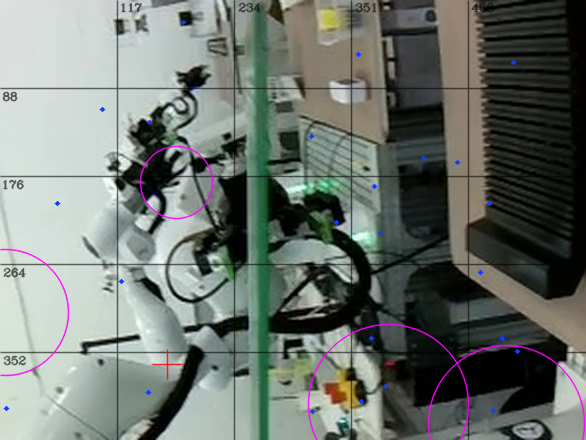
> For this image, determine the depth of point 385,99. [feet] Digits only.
5.6
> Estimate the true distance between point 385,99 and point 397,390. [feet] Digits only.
3.6
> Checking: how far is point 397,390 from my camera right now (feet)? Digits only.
7.8
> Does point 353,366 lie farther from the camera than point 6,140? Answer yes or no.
No
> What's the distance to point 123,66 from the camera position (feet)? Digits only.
15.5
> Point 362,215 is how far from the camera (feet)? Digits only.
6.6
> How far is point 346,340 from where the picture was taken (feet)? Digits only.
7.5
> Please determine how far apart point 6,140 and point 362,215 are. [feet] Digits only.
11.4
